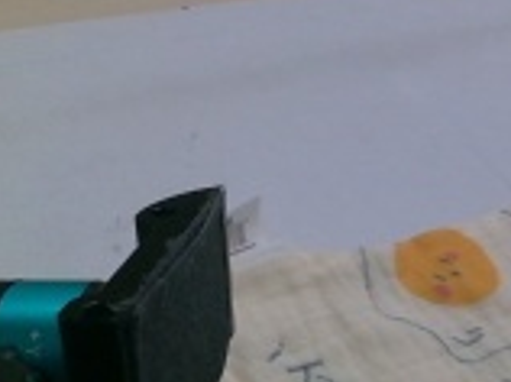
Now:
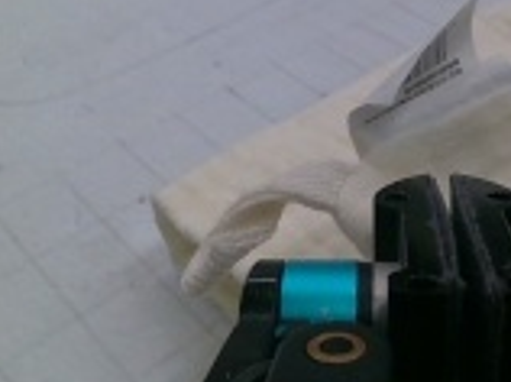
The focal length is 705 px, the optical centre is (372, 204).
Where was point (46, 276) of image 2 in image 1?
out of view
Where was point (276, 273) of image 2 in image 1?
on the gripper
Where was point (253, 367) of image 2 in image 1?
on the gripper
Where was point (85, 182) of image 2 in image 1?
out of view
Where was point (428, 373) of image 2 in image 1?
on the gripper
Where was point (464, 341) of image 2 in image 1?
on the gripper
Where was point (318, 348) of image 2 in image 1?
on the gripper
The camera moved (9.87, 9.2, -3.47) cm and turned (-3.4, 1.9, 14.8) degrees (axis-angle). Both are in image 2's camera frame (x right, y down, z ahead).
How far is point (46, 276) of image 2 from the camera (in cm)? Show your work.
Match in image 1: out of view, so can't triangulate
Estimated depth ≈ 17.2 cm
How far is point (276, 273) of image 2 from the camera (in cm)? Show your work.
Match in image 1: it moves with the camera, so can't triangulate
Estimated depth ≈ 8.6 cm
